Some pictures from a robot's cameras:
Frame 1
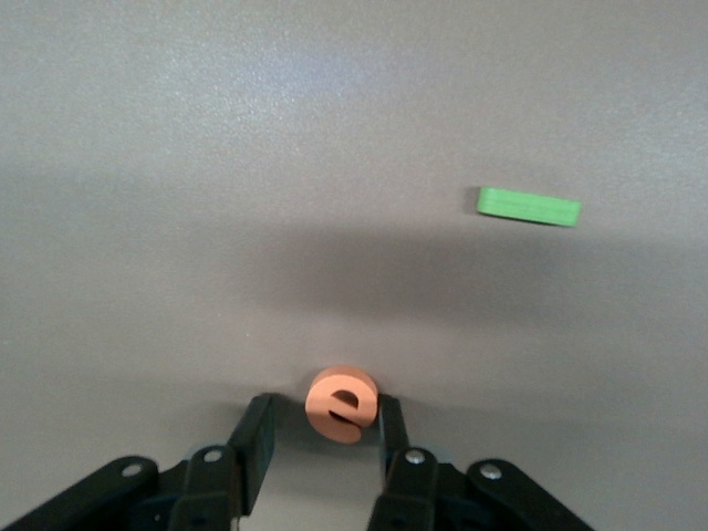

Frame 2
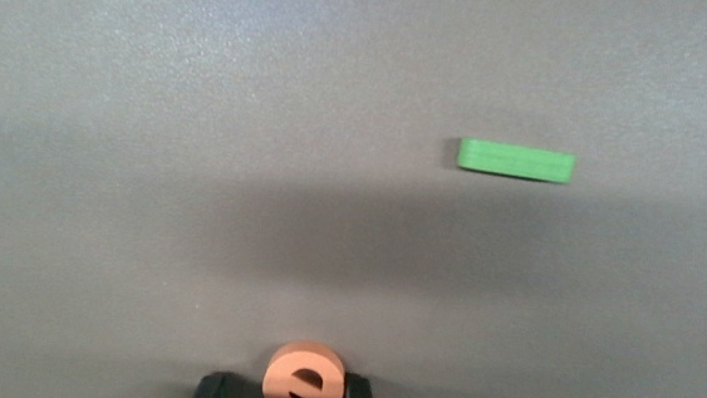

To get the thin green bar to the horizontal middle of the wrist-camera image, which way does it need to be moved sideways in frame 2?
left
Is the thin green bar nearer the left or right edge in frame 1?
right
